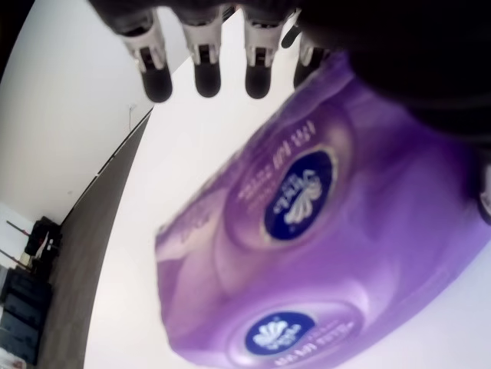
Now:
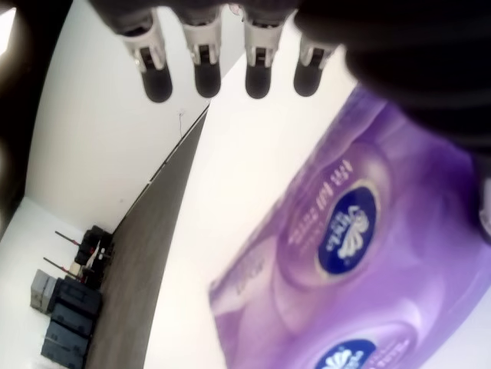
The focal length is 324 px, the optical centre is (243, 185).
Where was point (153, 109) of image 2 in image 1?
[104, 101]
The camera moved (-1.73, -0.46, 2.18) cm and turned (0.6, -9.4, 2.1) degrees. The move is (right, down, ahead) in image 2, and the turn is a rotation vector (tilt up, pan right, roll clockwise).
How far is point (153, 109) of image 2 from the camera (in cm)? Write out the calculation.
In image 1: (104, 101)
Lens distortion: too large to triangulate
Depth ~ 350.0 cm
